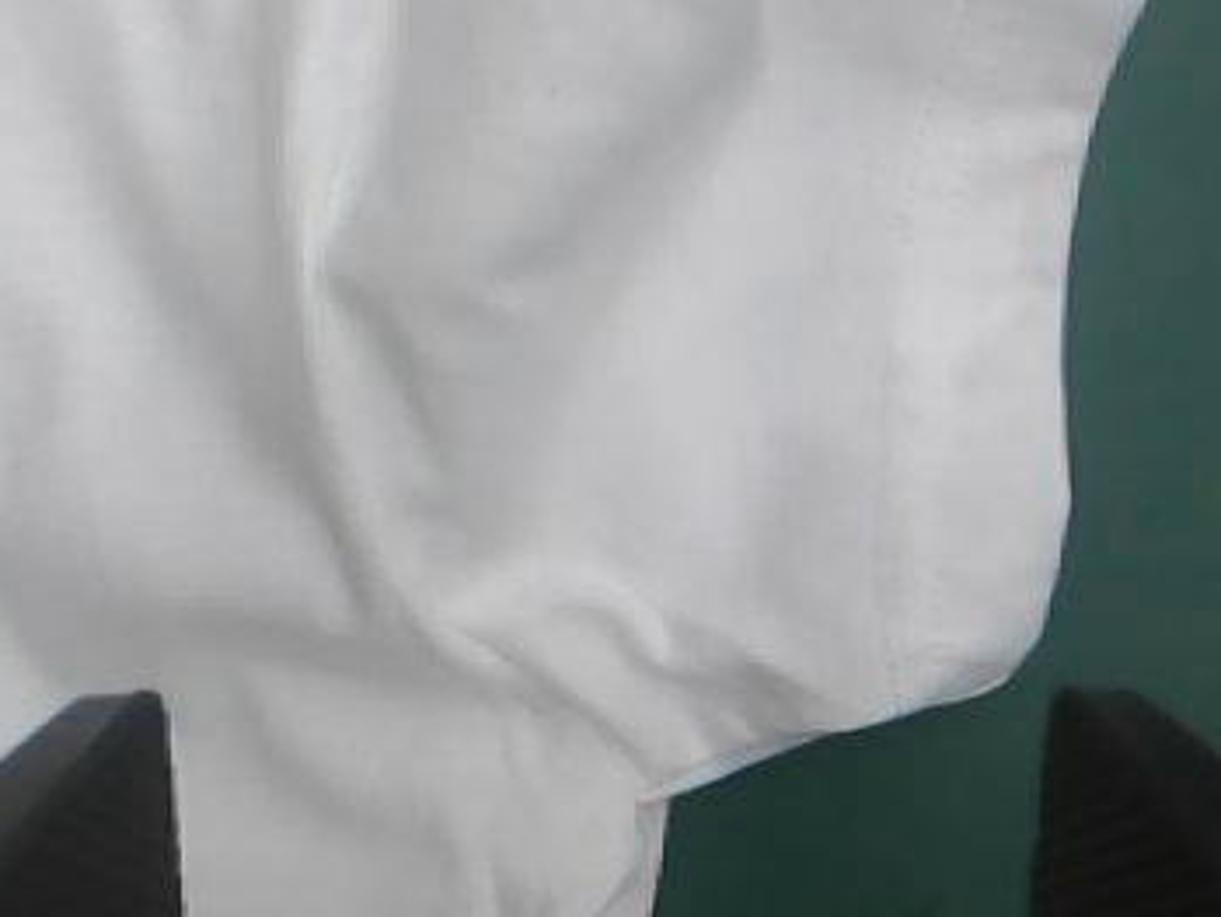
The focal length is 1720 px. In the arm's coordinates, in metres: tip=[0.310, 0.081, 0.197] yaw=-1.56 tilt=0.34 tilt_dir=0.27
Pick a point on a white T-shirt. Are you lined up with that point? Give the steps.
White T-shirt: pixel (319, 172)
Going straight down, the gripper lands at: (654, 575)
Error right in the image ≈ -0.044 m
Error up in the image ≈ 0.052 m
Image right, in the arm's axes = (cos(yaw), sin(yaw)) = (cos(-1.56), sin(-1.56)) = (0.011, -1.000)
Image up, in the arm's axes = (-sin(yaw), cos(yaw)) = (1.000, 0.011)
Move = error right × image right + error up × image up = -0.044 × (0.011, -1.000) + 0.052 × (1.000, 0.011) = (0.052, 0.045) m
Goal = tip + move = (0.310, 0.081) + (0.052, 0.045) = (0.362, 0.126) m
Length of the move = √(0.052² + 0.045²) = 0.069 m
Lined up (within 0.02 m)? 0.069 ≥ 0.02, so no
